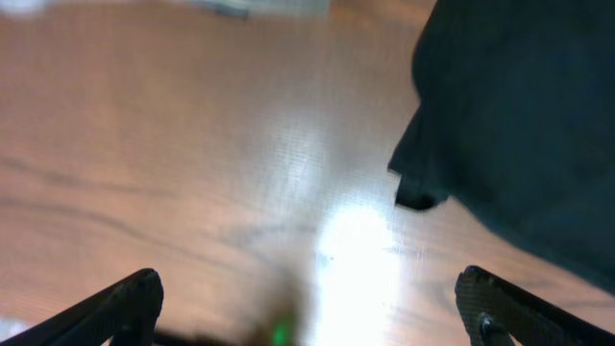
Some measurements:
What distance is the black fabric located at (506,145) from the robot's fingertips? I need it in cm. 22.3
